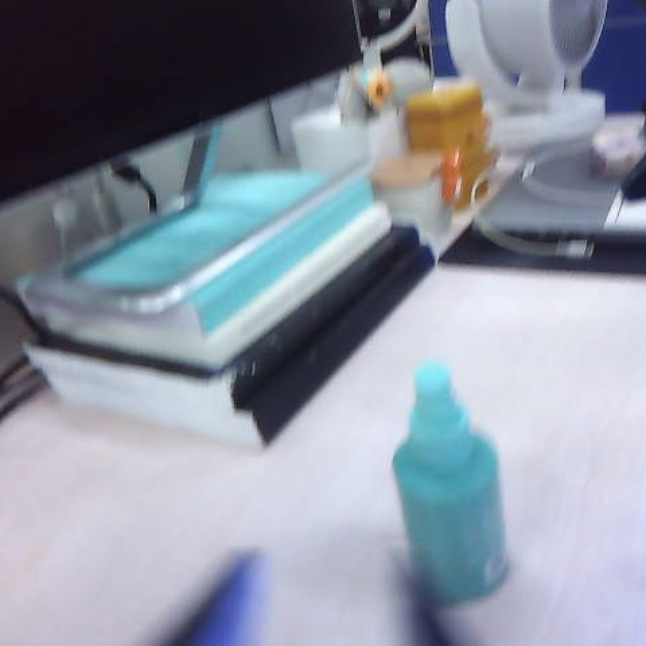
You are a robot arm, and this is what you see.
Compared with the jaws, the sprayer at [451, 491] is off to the right.
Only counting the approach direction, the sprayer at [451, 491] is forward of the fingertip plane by 4.8 inches.
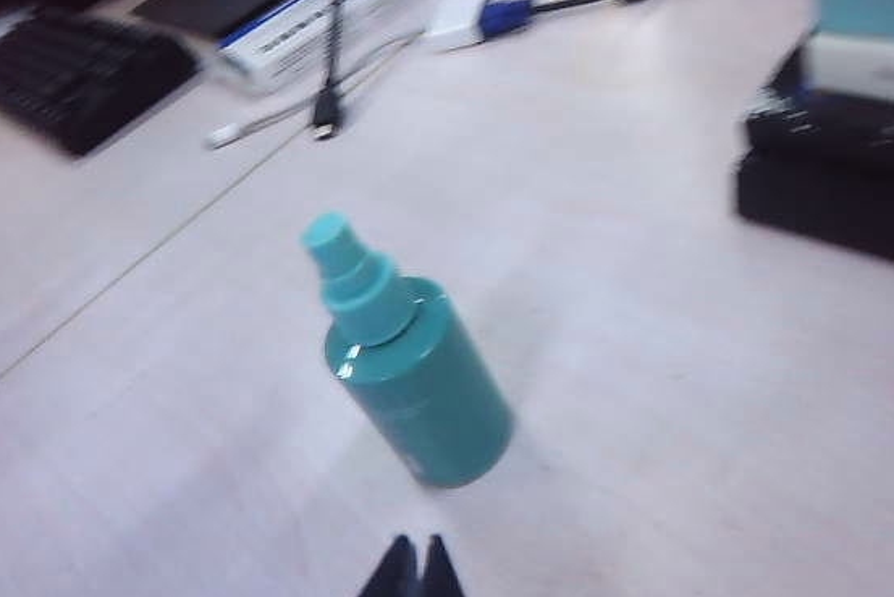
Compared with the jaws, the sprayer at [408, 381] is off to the left.
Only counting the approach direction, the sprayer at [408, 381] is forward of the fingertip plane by 4.8 inches.
